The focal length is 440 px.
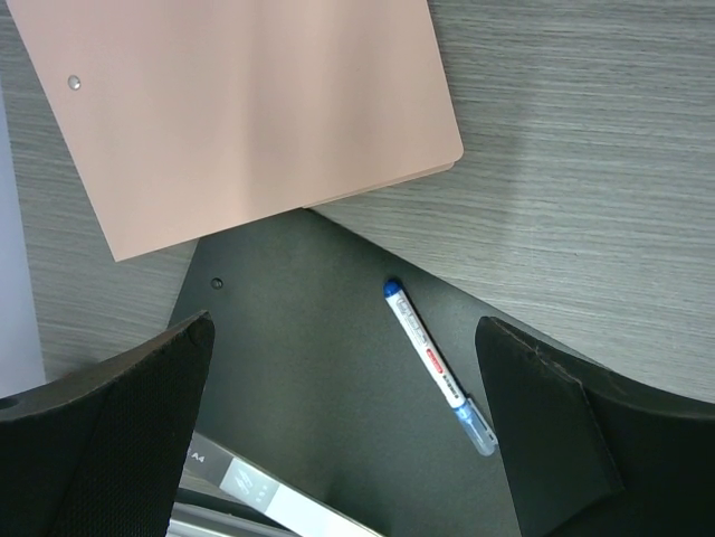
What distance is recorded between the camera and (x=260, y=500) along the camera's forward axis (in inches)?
13.51

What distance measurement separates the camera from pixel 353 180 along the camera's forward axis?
0.819 feet

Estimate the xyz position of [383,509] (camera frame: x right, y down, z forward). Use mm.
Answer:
(19, 180, 329)

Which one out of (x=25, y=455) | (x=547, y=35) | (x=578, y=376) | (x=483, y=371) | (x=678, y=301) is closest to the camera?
(x=25, y=455)

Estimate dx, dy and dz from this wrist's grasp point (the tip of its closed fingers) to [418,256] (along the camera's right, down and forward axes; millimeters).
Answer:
(41, -27, 126)

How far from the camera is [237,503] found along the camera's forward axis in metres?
0.38

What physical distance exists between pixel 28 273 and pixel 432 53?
13.77 inches

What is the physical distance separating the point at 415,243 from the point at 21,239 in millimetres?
310

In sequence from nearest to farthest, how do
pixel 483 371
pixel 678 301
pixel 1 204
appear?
pixel 483 371 → pixel 678 301 → pixel 1 204

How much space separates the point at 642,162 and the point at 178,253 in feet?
0.97

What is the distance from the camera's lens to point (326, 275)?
0.947 ft

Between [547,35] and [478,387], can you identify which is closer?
[547,35]

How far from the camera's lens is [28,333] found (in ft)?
1.21

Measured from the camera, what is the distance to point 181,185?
26.6 centimetres

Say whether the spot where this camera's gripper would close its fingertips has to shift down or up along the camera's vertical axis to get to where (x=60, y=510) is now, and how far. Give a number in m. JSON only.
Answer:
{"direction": "down", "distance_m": 0.021}

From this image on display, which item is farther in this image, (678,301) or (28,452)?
(678,301)

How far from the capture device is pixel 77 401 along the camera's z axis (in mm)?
78

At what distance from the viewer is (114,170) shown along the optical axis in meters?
0.27

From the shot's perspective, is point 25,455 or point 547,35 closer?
point 25,455

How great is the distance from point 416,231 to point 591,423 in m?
0.20

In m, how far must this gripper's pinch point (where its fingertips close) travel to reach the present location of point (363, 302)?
0.14

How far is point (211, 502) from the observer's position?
1.262 ft

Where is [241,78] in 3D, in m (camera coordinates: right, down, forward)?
(-0.066, -0.109, 0.247)

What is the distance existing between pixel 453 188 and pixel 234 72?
0.14 metres

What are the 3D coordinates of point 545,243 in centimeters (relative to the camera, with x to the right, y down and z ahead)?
(11.0, -1.6, 25.6)

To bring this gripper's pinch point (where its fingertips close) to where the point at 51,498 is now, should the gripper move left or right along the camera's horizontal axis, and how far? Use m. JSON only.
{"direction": "left", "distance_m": 0.045}

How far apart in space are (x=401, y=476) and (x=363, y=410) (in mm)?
59
